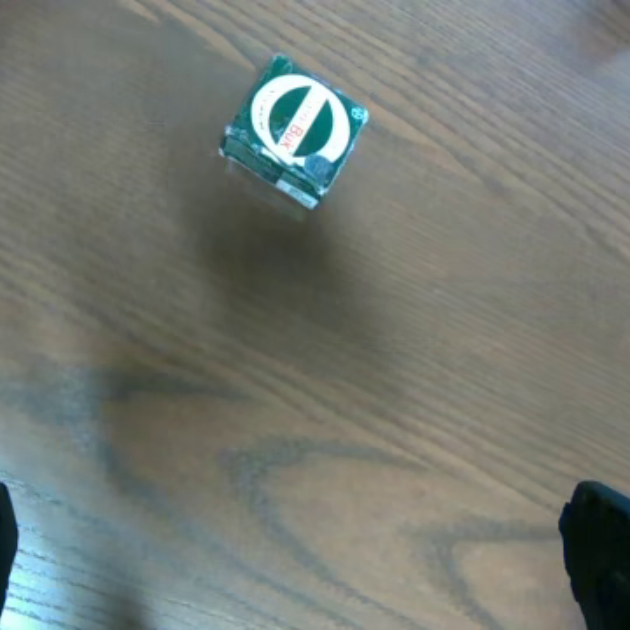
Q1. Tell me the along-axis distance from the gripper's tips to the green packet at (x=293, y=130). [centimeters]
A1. 24.2 centimeters.

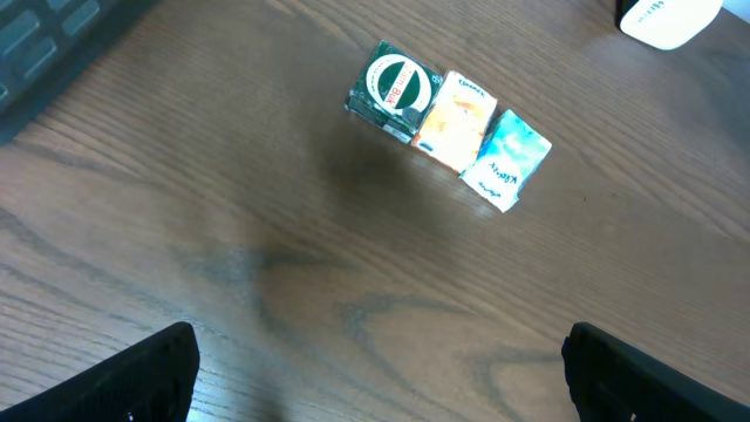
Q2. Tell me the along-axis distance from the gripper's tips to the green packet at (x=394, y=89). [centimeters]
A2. 24.8 centimeters.

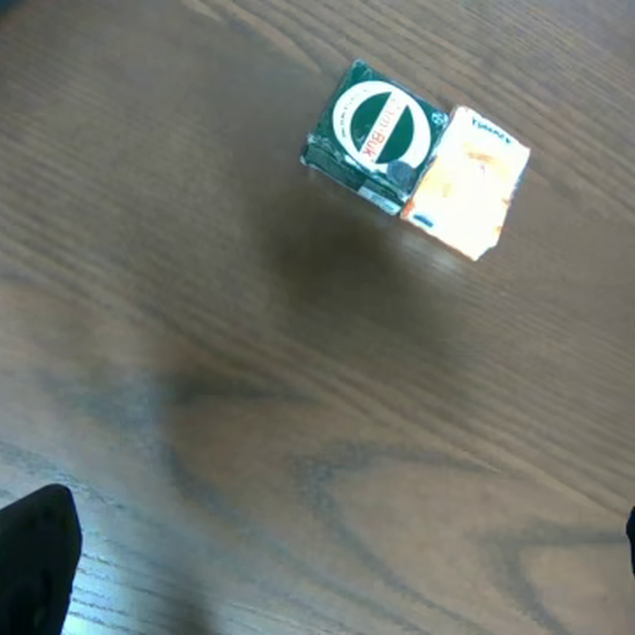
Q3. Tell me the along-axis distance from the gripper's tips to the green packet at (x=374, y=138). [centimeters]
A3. 24.6 centimeters.

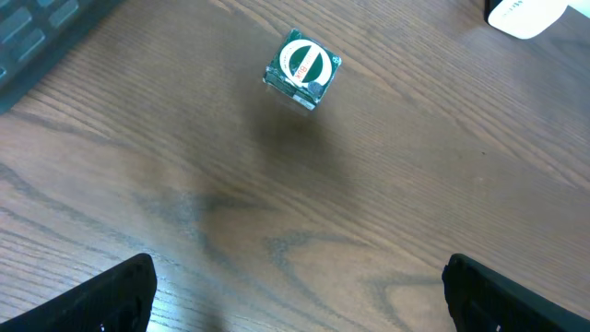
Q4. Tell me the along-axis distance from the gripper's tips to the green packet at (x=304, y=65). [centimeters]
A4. 25.1 centimeters.

